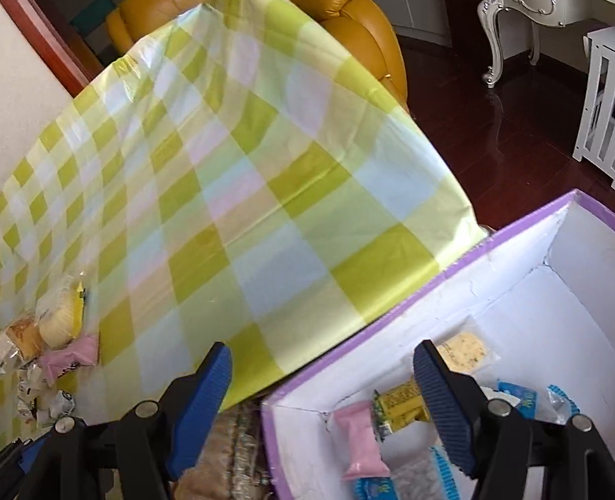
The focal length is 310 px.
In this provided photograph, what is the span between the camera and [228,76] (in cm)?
32.2

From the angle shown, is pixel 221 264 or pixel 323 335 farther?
pixel 221 264

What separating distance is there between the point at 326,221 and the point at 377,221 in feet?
0.119

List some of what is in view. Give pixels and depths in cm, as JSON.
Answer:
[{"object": "orange armchair", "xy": [350, 22], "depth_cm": 80.5}, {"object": "yellow bar", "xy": [401, 403], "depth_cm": 23.4}, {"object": "pink packet", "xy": [363, 441], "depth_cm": 22.2}]

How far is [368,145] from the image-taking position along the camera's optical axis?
0.216 meters

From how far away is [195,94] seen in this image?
1.284ft

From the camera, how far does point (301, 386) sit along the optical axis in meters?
0.195

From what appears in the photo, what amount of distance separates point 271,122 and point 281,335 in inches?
8.08

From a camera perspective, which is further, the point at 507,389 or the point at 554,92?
the point at 554,92

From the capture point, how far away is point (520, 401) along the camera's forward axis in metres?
0.184

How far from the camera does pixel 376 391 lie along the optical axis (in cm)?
25.7

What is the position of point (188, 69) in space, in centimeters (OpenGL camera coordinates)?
(-19.4, 29.1, -41.4)

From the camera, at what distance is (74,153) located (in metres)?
0.485

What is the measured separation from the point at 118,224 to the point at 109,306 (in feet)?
0.419

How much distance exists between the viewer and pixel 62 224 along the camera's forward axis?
1.489 feet

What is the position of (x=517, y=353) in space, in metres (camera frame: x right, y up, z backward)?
(0.196, -0.094, -0.230)

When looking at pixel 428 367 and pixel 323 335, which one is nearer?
pixel 428 367

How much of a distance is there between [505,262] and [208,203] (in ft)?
0.882
